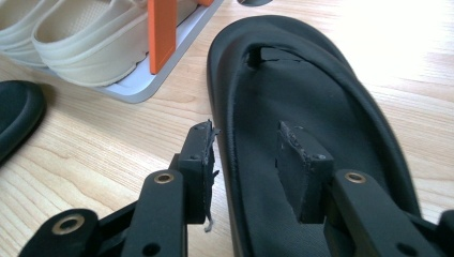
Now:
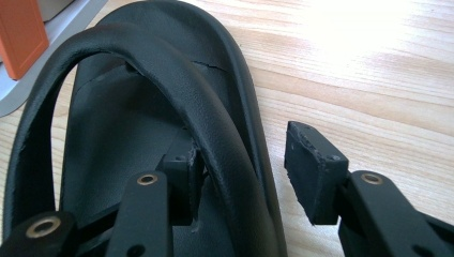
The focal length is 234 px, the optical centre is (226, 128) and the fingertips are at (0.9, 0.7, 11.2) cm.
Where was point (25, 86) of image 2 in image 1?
[159, 78]
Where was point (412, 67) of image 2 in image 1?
out of view
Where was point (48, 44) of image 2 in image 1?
[175, 48]
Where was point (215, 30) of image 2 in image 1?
[319, 36]
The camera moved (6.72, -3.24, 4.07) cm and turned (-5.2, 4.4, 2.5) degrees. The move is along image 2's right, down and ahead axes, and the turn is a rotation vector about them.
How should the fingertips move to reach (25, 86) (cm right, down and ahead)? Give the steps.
In image 1: (159, 78)
Lens distortion: small
Corrected for the turn = (159, 78) rotated by (5.2, -4.4, -2.5) degrees = (134, 57)
Parallax in x = 134 − 25 = 109 px
Pixels from centre = 134 − 226 = -92 px
Depth = (focal length × move right − pixels from centre × move ahead) / parallax = (234 × 6.72 − (-92) × 4.07) / 109 = (1572.48 − (-374.44)) / 109 = 1946.92 / 109 = 17.9 cm
Right of the camera ≈ -15.6 cm
Down from the camera ≈ -3.2 cm
Offset = (right, down, depth) − fingertips = (-15.6, -3.2, 17.9) − (0.9, 0.7, 11.2) = (-16.5, -3.9, 6.7) cm
Between the fingers? no
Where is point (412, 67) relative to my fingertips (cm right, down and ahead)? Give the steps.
In image 1: out of view, so can't triangulate
Depth by eye ≈ 14.4 cm
Right of the camera ≈ 11.6 cm
Down from the camera ≈ -3.8 cm
Offset = (right, down, depth) − fingertips = (11.6, -3.8, 14.4) − (0.9, 0.7, 11.2) = (10.7, -4.5, 3.2) cm
Between the fingers? no
